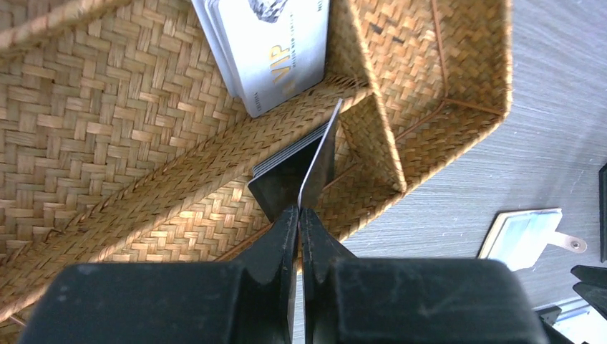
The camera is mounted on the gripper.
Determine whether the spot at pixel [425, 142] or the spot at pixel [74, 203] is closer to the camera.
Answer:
The spot at pixel [74, 203]
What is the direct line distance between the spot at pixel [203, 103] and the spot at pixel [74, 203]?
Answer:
96 mm
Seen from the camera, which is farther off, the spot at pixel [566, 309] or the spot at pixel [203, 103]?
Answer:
The spot at pixel [566, 309]
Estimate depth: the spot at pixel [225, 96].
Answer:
193 mm
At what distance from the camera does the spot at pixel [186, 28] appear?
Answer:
170 mm
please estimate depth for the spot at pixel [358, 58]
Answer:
167 mm
